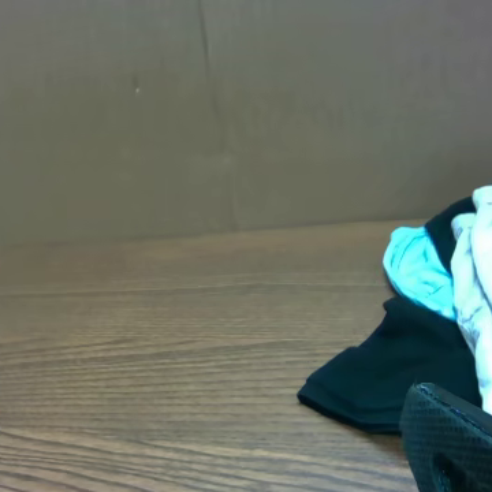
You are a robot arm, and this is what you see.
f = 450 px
Prompt: Give me the depth of the denim at (421, 280). Round it.
Response: 42 cm

Prompt: how much to nudge the hand left or right for the denim at (421, 280)
Round it.
Response: right 21 cm

